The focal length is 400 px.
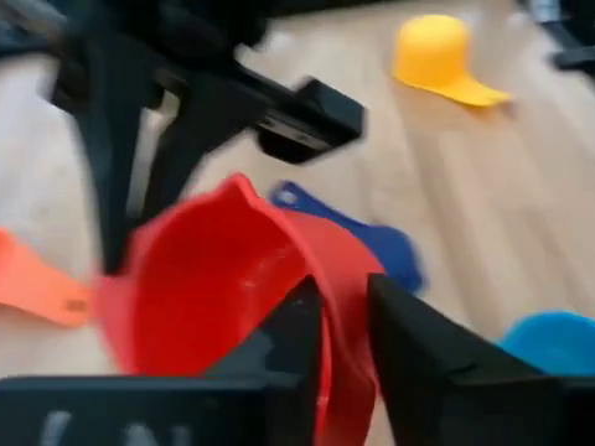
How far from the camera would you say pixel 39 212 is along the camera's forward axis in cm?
36.6

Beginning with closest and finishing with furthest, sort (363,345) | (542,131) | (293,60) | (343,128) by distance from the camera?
1. (363,345)
2. (343,128)
3. (542,131)
4. (293,60)

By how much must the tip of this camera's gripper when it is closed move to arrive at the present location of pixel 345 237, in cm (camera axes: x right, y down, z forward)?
(0.1, -1.6, 1.0)

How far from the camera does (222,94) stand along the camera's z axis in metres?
0.152

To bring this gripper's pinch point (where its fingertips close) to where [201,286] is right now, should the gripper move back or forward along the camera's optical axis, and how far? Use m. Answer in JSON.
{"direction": "forward", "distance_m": 0.043}

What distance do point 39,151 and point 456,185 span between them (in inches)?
16.33

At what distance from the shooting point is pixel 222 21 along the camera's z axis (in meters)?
0.152

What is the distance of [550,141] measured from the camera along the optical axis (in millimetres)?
333

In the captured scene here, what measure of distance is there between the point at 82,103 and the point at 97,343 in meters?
0.187

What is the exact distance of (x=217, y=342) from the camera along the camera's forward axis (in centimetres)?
15.3

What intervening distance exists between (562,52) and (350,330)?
450 mm

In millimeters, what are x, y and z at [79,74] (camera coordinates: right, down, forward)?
(-78, -53, 145)

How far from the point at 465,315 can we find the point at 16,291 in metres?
0.305

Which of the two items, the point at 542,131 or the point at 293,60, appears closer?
the point at 542,131

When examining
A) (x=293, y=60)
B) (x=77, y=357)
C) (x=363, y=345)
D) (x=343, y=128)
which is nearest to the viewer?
(x=363, y=345)

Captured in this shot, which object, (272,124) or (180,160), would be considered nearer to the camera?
(180,160)

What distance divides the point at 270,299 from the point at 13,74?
0.584 m

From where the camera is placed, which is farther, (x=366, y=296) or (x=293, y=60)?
(x=293, y=60)

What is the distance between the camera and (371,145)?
14.22 inches

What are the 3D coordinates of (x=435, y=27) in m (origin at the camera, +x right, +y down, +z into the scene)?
(0.134, -0.190, 0.386)

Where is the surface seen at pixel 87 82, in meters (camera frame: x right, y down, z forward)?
(-0.074, -0.050, 0.143)

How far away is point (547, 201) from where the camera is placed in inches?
11.64

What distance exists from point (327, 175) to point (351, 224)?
0.061 meters

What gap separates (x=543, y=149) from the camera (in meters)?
0.329

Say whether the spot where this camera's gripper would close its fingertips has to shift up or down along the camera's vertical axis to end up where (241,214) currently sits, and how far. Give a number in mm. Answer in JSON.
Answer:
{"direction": "up", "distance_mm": 23}

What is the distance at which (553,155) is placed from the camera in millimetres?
324

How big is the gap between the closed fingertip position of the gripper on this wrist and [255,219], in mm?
45
